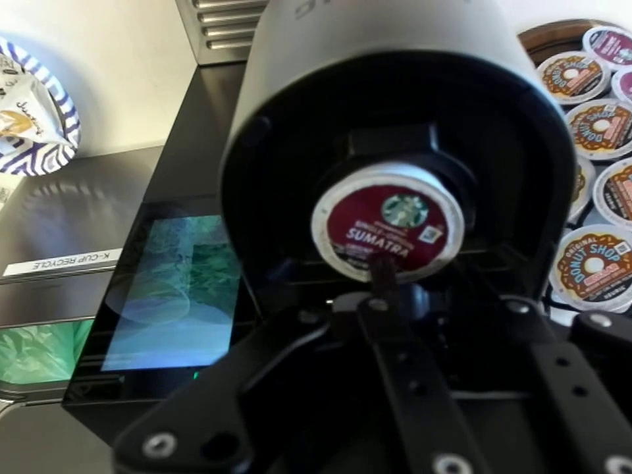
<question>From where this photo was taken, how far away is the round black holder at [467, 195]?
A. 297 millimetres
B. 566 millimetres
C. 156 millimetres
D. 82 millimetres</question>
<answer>C</answer>
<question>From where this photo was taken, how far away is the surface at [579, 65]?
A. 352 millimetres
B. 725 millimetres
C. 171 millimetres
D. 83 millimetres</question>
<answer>A</answer>
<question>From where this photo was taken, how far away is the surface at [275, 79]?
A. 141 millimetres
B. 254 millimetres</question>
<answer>A</answer>
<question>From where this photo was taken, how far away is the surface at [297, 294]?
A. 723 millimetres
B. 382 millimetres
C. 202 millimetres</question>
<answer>C</answer>
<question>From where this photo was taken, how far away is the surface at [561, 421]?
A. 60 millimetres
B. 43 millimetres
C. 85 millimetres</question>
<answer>C</answer>
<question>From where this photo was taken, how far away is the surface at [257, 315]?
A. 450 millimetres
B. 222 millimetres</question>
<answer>B</answer>
